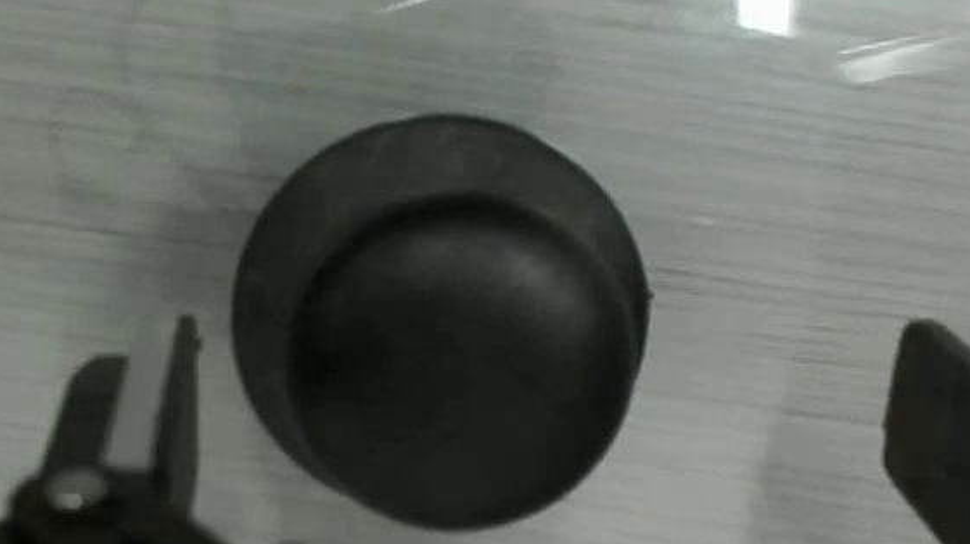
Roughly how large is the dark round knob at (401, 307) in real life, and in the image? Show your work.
Real size ≈ 5.6 cm
Edge pixels: (243, 261), (634, 376)
Apparent size = √((634 - 243)² + (376 - 261)²) = 408 px
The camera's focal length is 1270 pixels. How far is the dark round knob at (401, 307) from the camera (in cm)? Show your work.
Distance from the camera = focal length · real size / apparent size = 1270 · 5.6 / 408 = 17.4 cm
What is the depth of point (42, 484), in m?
0.115
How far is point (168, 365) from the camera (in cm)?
13.9
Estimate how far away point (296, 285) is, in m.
0.168
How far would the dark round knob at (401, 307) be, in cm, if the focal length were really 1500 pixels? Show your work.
Distance from the camera = focal length · real size / apparent size = 1500 · 5.6 / 408 = 20.6 cm
